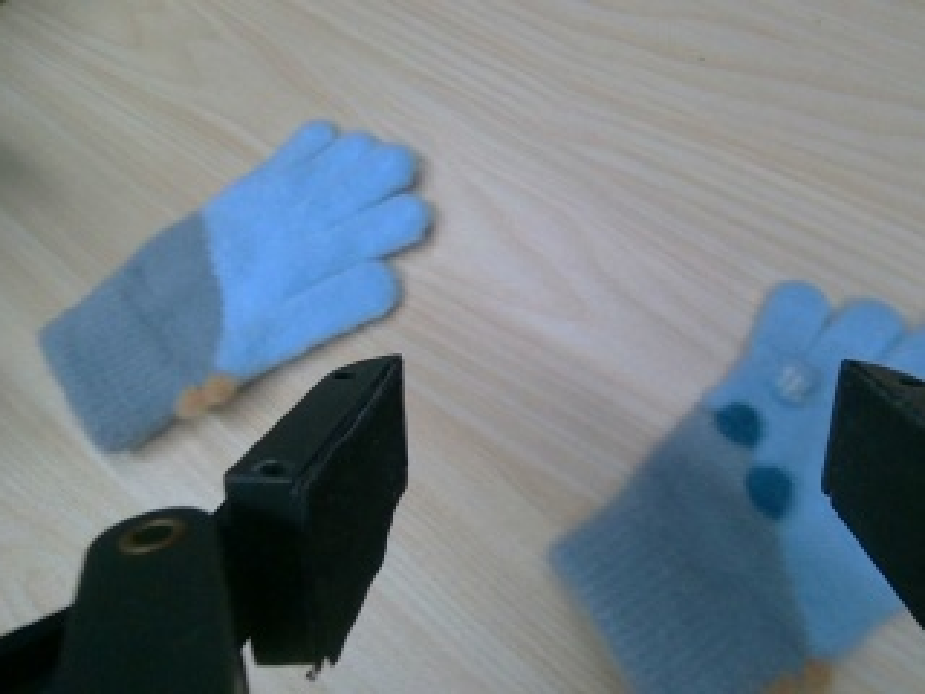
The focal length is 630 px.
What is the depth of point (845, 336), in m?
0.18
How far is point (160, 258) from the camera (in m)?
0.21
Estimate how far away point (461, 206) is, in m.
0.23
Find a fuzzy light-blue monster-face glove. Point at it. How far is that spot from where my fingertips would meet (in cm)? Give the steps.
Where the fingertips would meet: at (603, 383), depth ≈ 11.2 cm
Fuzzy light-blue monster-face glove: at (258, 279), depth ≈ 21.2 cm
Forward = object depth - fingertip depth = 21.2 - 11.2 = 10.0 cm
Right of the fingertips ≈ -10.9 cm
Down from the fingertips ≈ -2.9 cm
Straight-line distance = √(forward² + right² + down²) = √(10.0² + (-10.9)² + (-2.9)²) = 15.1 cm
